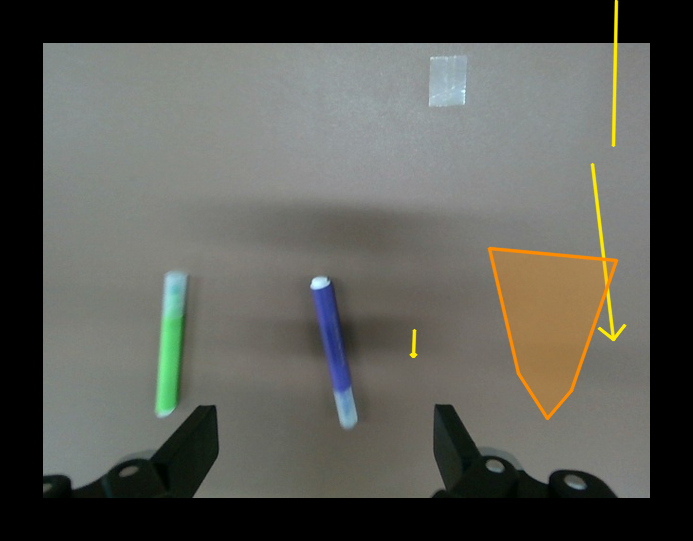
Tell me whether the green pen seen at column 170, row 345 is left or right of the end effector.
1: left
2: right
1
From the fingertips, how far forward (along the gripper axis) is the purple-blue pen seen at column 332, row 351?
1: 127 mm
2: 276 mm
1
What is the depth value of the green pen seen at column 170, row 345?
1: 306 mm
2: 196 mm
1
